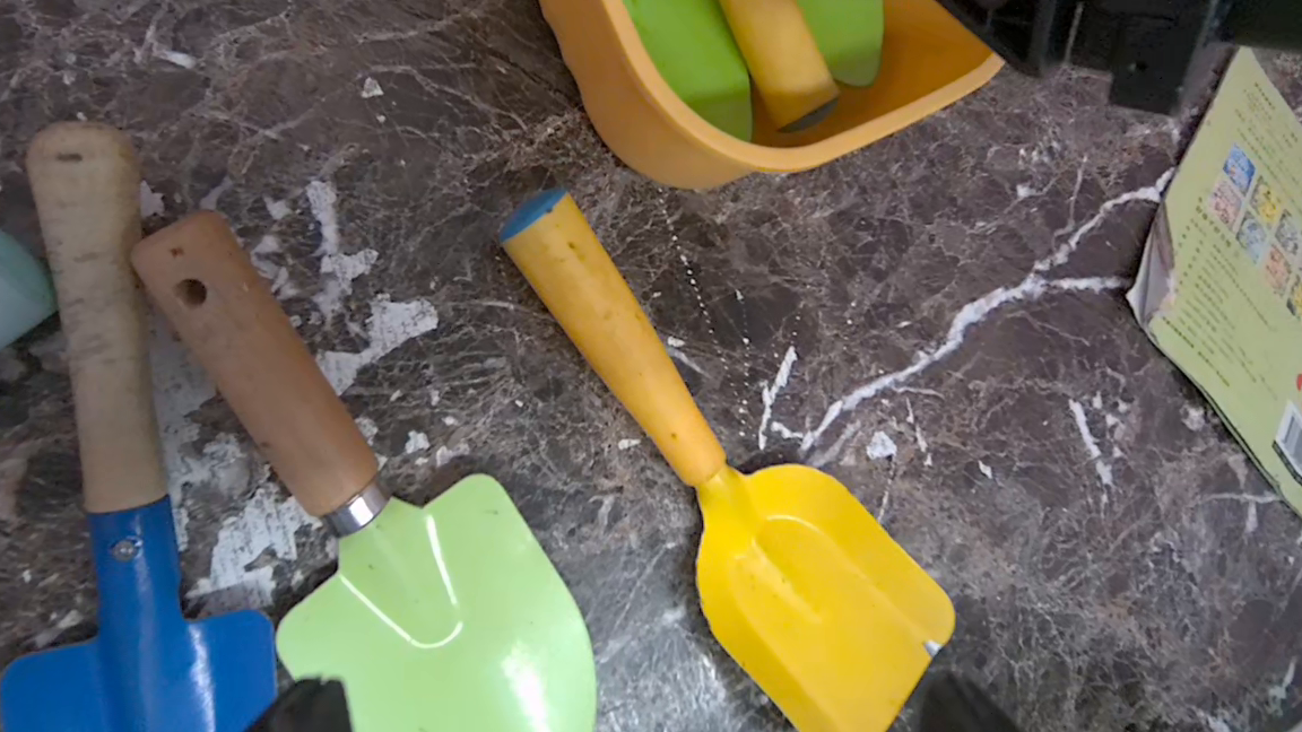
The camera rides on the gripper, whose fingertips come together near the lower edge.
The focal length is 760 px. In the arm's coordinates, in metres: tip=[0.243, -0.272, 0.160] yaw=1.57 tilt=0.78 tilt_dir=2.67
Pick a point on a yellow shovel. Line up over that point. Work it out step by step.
Yellow shovel: at (665, 401)
Spot straight below the gripper: (431, 571)
Error right in the picture ≈ 0.069 m
Error up in the picture ≈ 0.047 m
Picture right, in the arm's axes = (cos(yaw), sin(yaw)) = (cos(1.57), sin(1.57)) = (0.001, 1.000)
Picture up, in the arm's axes = (-sin(yaw), cos(yaw)) = (-1.000, 0.001)
Move = error right * picture right + error up * picture up = 0.069 * (0.001, 1.000) + 0.047 * (-1.000, 0.001) = (-0.047, 0.069) m
New position = tip + move = (0.243, -0.272) + (-0.047, 0.069) = (0.196, -0.203) m
Length of the move = sqrt((-0.047)^2 + 0.069^2) = 0.083 m
Lined up already (within 0.02 m)? 0.083 >= 0.02, so no
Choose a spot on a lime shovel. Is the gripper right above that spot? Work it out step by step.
Lime shovel: at (439, 644)
Spot straight below the gripper: (431, 571)
Error right in the picture ≈ 0.004 m
Error up in the picture ≈ -0.020 m
Picture right, in the arm's axes = (cos(yaw), sin(yaw)) = (cos(1.57), sin(1.57)) = (0.001, 1.000)
Picture up, in the arm's axes = (-sin(yaw), cos(yaw)) = (-1.000, 0.001)
Move = error right * picture right + error up * picture up = 0.004 * (0.001, 1.000) + (-0.020) * (-1.000, 0.001) = (0.020, 0.004) m
New position = tip + move = (0.243, -0.272) + (0.020, 0.004) = (0.263, -0.268) m
Length of the move = sqrt(0.020^2 + 0.004^2) = 0.02040 m
Lined up (within 0.02 m)? 0.02040 >= 0.02, so no
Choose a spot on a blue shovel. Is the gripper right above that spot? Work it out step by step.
Blue shovel: at (122, 672)
Spot straight below the gripper: (431, 571)
Error right in the picture ≈ -0.075 m
Error up in the picture ≈ -0.019 m
Picture right, in the arm's axes = (cos(yaw), sin(yaw)) = (cos(1.57), sin(1.57)) = (0.001, 1.000)
Picture up, in the arm's axes = (-sin(yaw), cos(yaw)) = (-1.000, 0.001)
Move = error right * picture right + error up * picture up = -0.075 * (0.001, 1.000) + (-0.019) * (-1.000, 0.001) = (0.019, -0.075) m
New position = tip + move = (0.243, -0.272) + (0.019, -0.075) = (0.262, -0.347) m
Length of the move = sqrt(0.019^2 + (-0.075)^2) = 0.077 m
Lined up (within 0.02 m)? 0.077 >= 0.02, so no
